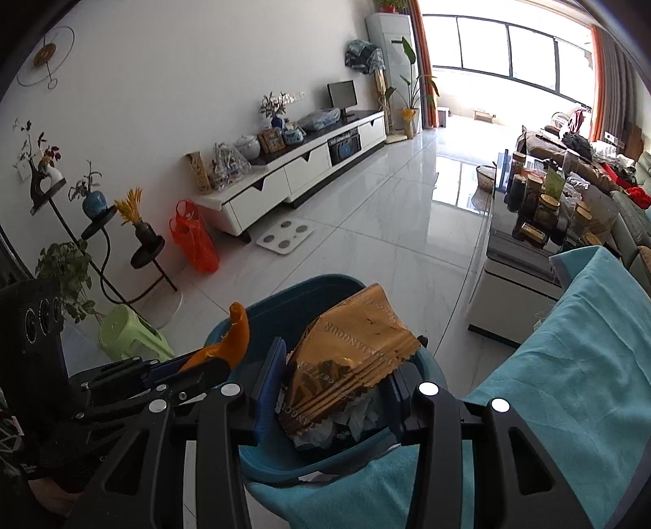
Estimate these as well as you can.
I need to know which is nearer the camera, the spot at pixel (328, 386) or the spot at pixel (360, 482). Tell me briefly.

The spot at pixel (328, 386).

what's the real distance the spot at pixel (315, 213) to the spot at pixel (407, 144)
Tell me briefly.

Estimated: 5.5 ft.

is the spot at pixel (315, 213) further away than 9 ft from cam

no

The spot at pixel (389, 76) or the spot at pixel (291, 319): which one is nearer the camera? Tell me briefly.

The spot at pixel (291, 319), I think.

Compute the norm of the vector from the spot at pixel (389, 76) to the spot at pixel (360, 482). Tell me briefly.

Approximately 10.9 ft.

